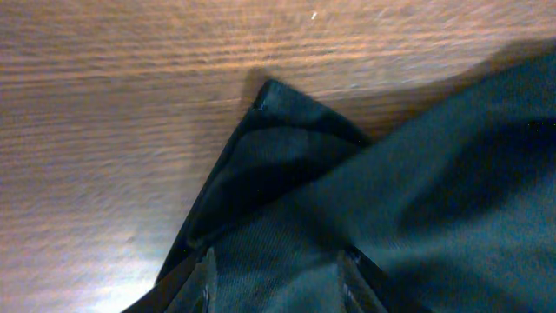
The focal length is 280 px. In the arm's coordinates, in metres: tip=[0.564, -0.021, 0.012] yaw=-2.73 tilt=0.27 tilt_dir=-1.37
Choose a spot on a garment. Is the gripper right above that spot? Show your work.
Garment: pixel (342, 223)
Spot straight below the gripper: (274, 247)
Offset right in the image ≈ 0.026 m
Offset up in the image ≈ 0.007 m
Image right, in the arm's axes = (cos(yaw), sin(yaw)) = (cos(-2.73), sin(-2.73)) = (-0.916, -0.400)
Image up, in the arm's axes = (-sin(yaw), cos(yaw)) = (0.400, -0.916)
Move = offset right × image right + offset up × image up = 0.026 × (-0.916, -0.400) + 0.007 × (0.400, -0.916) = (-0.021, -0.017) m
New position = tip + move = (0.564, -0.021) + (-0.021, -0.017) = (0.543, -0.038) m
Length of the move = √((-0.021)² + (-0.017)²) = 0.027 m
Lined up (within 0.02 m)? 0.027 ≥ 0.02, so no
